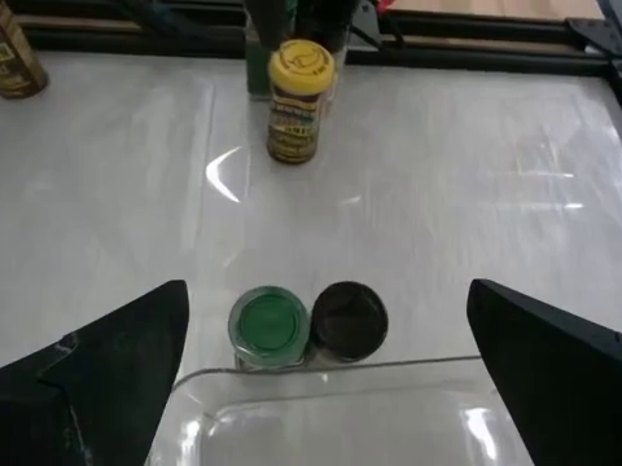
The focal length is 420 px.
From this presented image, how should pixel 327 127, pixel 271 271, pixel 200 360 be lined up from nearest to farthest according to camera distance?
1. pixel 200 360
2. pixel 271 271
3. pixel 327 127

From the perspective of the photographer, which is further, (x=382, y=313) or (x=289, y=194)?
(x=289, y=194)

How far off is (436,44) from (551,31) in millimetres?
154

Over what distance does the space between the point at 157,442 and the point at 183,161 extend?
23.8cm

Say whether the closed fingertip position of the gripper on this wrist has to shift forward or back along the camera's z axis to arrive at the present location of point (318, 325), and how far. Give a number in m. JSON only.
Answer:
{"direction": "forward", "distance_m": 0.126}

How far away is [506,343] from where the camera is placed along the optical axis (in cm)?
9.5

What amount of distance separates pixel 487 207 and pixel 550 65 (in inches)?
8.58

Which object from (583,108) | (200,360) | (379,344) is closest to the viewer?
(379,344)

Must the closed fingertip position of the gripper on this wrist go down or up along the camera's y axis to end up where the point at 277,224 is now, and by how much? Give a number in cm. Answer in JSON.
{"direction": "up", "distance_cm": 2.6}

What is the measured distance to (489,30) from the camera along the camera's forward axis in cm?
50.5

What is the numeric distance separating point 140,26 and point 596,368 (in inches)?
18.70

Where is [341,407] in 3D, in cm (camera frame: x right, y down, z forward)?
(2.2, 13.0, 31.7)

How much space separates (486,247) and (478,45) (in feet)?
0.841

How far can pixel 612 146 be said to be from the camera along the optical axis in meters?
0.463

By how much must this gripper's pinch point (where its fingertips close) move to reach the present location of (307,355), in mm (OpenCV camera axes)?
(-9, 49, 126)

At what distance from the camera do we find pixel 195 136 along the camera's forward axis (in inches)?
16.10

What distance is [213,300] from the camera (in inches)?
13.42

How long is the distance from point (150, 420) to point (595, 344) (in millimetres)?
83

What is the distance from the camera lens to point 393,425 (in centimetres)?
31.6

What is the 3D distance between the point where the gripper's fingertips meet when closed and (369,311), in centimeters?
13.8

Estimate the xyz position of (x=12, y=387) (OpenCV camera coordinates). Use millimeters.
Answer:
(-40, 21, 55)

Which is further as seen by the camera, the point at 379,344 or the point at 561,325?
the point at 379,344

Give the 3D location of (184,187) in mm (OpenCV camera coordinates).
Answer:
(-116, -42, 383)

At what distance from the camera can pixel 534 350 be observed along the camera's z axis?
8.6 centimetres

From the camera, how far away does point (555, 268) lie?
0.390 meters

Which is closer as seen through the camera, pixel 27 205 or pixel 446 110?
pixel 27 205

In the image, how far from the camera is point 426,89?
0.470 m
